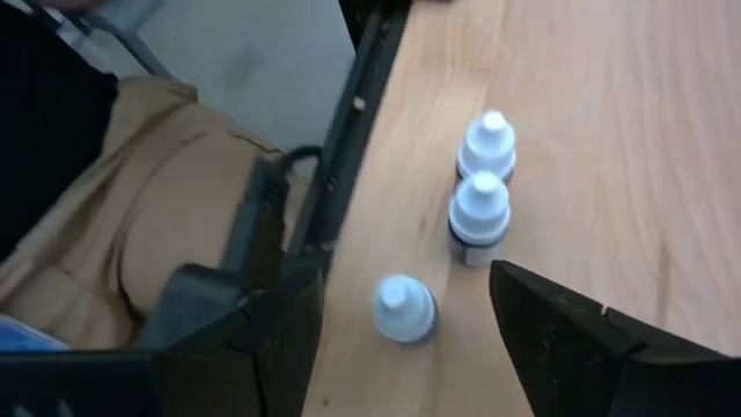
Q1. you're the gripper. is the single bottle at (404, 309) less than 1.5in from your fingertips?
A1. yes

